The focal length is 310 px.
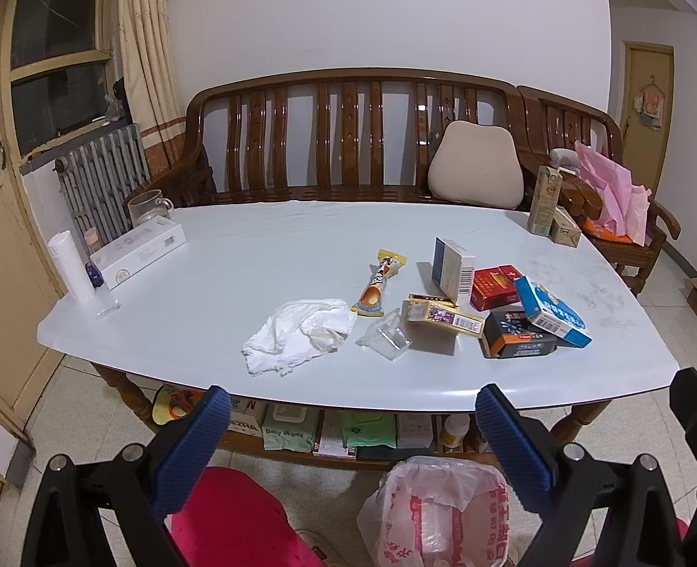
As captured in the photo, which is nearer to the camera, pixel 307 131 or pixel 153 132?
pixel 153 132

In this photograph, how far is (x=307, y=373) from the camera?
302 millimetres

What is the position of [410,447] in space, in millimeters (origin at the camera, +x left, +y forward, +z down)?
(-117, 509, 304)

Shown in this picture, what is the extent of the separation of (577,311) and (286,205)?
0.58 m

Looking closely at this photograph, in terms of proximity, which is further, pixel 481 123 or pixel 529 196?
pixel 481 123

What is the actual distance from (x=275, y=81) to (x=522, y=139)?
1.17 metres

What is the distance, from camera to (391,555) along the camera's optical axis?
373 millimetres

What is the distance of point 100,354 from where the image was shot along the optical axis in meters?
0.32

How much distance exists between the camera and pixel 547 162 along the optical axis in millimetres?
1054

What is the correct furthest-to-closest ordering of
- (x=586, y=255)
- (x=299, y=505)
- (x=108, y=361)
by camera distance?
(x=299, y=505)
(x=586, y=255)
(x=108, y=361)

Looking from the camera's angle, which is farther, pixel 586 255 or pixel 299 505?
pixel 299 505

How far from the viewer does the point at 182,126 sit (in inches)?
49.15

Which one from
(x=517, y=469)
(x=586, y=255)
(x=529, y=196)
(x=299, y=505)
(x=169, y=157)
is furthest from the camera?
(x=169, y=157)

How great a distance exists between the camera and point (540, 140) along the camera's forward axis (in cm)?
112.6

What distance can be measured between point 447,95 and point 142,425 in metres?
1.79

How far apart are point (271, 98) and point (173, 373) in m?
1.44

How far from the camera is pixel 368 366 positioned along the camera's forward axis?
0.30m

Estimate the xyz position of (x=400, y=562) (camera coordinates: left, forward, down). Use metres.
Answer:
(-0.088, 0.357, 0.472)

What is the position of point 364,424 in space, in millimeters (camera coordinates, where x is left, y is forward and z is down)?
(-30, 539, 265)

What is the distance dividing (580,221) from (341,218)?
880mm

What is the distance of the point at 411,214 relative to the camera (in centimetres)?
58.7

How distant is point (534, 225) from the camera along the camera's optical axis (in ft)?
1.67

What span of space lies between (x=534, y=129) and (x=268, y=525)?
63.69 inches
